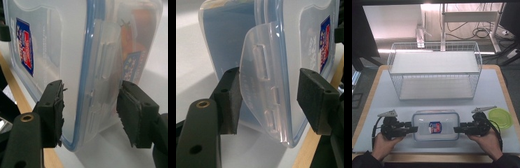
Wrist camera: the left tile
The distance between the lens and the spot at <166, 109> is fourteen centimetres.
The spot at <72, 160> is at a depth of seventeen centimetres.
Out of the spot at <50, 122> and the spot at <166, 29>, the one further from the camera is the spot at <166, 29>.
